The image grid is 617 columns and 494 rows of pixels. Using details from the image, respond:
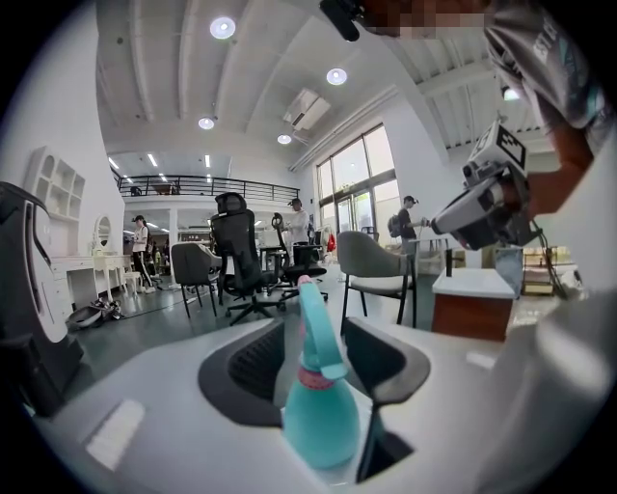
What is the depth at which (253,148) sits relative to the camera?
5.47m

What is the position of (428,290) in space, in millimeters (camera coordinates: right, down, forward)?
(1718, 652, 1756)

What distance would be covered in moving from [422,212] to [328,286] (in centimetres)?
271.2

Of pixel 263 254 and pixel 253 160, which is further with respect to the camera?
pixel 253 160

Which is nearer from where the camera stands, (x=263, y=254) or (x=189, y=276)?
(x=189, y=276)

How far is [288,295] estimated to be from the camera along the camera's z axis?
5.950ft

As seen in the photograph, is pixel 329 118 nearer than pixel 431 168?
No

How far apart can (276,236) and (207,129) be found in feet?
20.32

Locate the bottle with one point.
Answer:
[318,416]

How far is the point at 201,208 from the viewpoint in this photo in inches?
169.46

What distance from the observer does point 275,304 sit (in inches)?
59.89

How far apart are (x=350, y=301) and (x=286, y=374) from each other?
1281 mm

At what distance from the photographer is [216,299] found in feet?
6.22

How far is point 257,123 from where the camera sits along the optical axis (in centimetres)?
457.7

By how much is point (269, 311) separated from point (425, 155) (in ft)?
14.28

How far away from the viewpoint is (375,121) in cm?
349.5

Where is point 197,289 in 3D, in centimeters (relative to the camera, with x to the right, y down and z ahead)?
(-147.7, 56.0, 155.4)

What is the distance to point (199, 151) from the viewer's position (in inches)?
170.22
